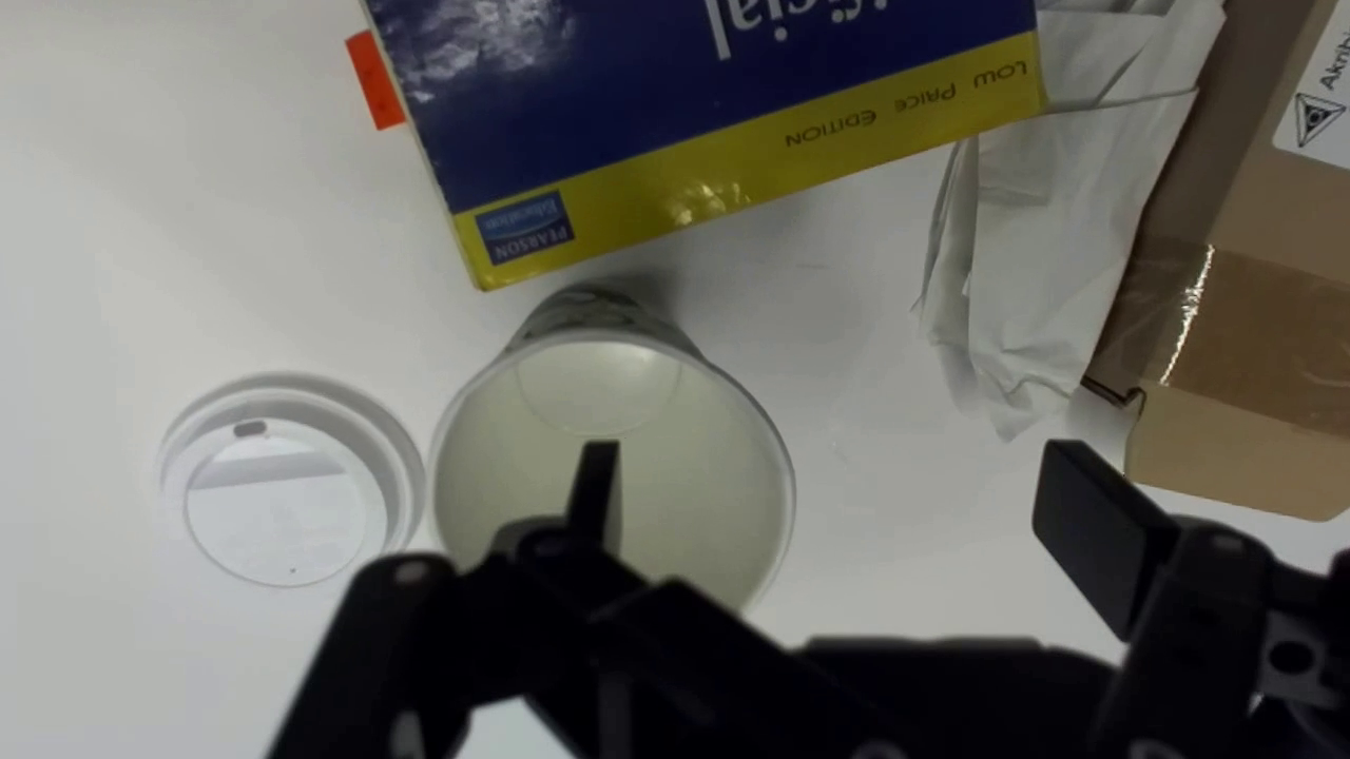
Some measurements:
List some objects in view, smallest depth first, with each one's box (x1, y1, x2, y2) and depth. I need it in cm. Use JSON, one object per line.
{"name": "blue and yellow book", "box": [365, 0, 1044, 290], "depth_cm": 22.1}
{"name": "white paper cup", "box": [427, 286, 795, 610], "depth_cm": 23.8}
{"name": "brown cardboard box", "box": [1086, 0, 1350, 520], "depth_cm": 26.5}
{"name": "crumpled white paper", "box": [919, 0, 1224, 439], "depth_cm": 27.1}
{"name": "white plastic cup lid", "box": [159, 375, 424, 587], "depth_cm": 27.8}

